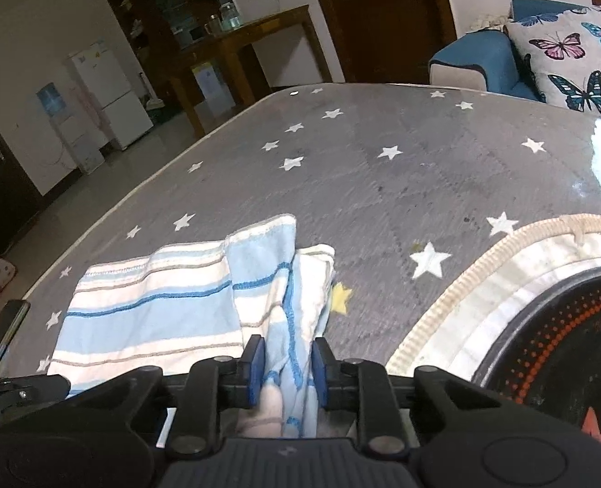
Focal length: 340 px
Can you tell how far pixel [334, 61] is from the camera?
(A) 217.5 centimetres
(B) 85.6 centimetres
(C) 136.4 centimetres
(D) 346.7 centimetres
A
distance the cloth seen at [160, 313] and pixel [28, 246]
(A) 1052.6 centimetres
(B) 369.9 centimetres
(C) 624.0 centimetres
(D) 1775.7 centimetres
B
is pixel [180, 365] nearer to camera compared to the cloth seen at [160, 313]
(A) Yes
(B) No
A
